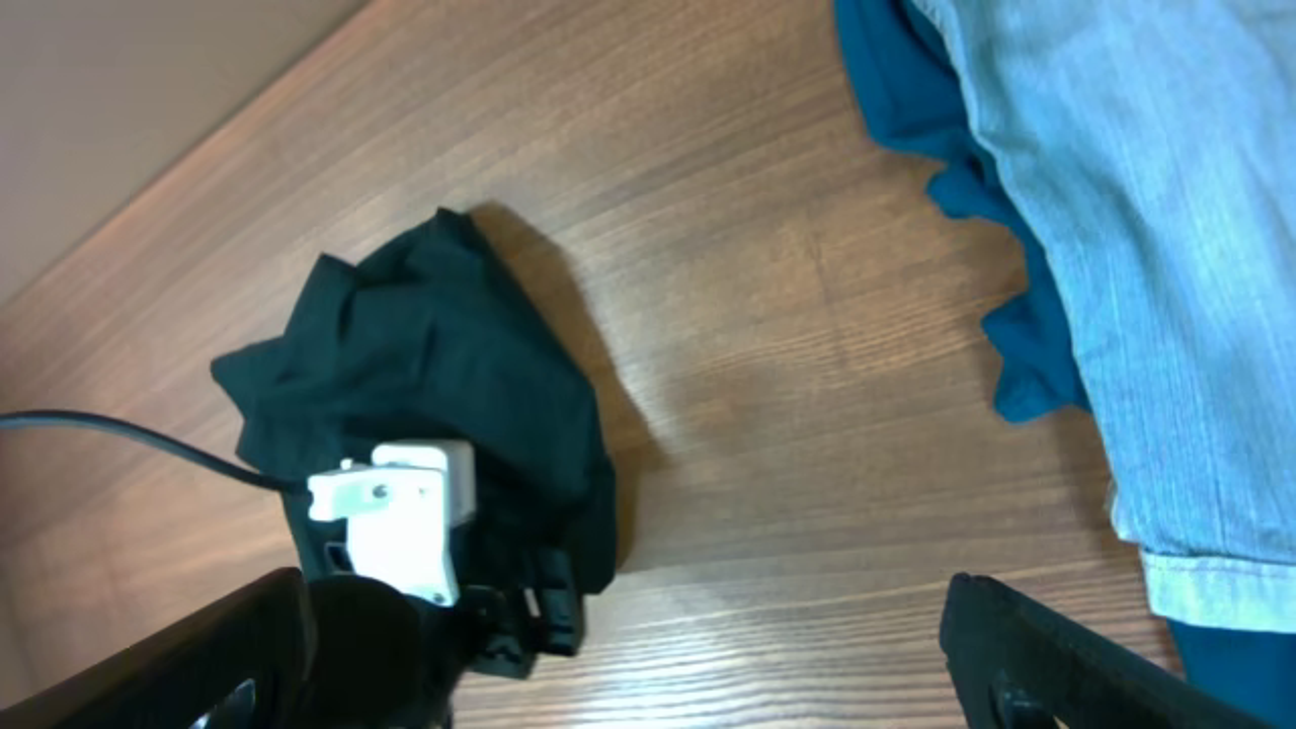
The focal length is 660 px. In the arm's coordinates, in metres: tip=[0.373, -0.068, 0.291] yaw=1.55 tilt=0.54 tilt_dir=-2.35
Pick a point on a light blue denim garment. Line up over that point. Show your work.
Light blue denim garment: pixel (1130, 94)
Spot straight below the gripper: (856, 393)
Offset right in the picture ≈ 0.109 m
Offset up in the picture ≈ 0.132 m
Picture right, in the arm's axes = (cos(yaw), sin(yaw)) = (cos(1.55), sin(1.55)) = (0.021, 1.000)
Picture up, in the arm's axes = (-sin(yaw), cos(yaw)) = (-1.000, 0.021)
Move = offset right · picture right + offset up · picture up = 0.109 · (0.021, 1.000) + 0.132 · (-1.000, 0.021) = (-0.130, 0.112) m
Goal = tip + move = (0.373, -0.068) + (-0.130, 0.112) = (0.243, 0.044) m
Distance to move = √((-0.130)² + 0.112²) = 0.172 m
Lined up already (within 0.02 m)? 0.172 ≥ 0.02, so no
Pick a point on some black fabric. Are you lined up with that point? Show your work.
Black fabric: pixel (416, 353)
Spot straight below the gripper: (856, 393)
Offset right in the picture ≈ -0.274 m
Offset up in the picture ≈ 0.018 m
Picture right, in the arm's axes = (cos(yaw), sin(yaw)) = (cos(1.55), sin(1.55)) = (0.021, 1.000)
Picture up, in the arm's axes = (-sin(yaw), cos(yaw)) = (-1.000, 0.021)
Move = offset right · picture right + offset up · picture up = -0.274 · (0.021, 1.000) + 0.018 · (-1.000, 0.021) = (-0.024, -0.274) m
Goal = tip + move = (0.373, -0.068) + (-0.024, -0.274) = (0.349, -0.342) m
Distance to move = √((-0.024)² + (-0.274)²) = 0.275 m
Lined up (within 0.02 m)? 0.275 ≥ 0.02, so no
